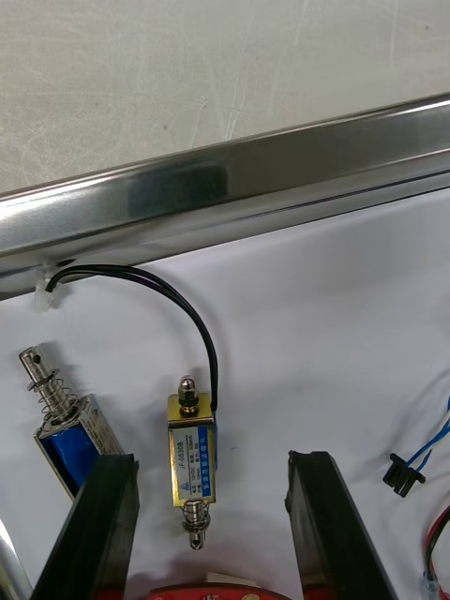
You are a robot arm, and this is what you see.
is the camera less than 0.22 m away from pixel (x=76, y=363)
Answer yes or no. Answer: Yes
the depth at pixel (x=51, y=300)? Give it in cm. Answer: 10.6
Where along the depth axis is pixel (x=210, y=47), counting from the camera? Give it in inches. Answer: 3.9
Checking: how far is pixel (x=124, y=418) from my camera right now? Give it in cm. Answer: 11.7
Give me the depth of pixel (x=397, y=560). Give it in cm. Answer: 14.4
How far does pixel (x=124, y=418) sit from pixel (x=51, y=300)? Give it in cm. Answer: 4.4
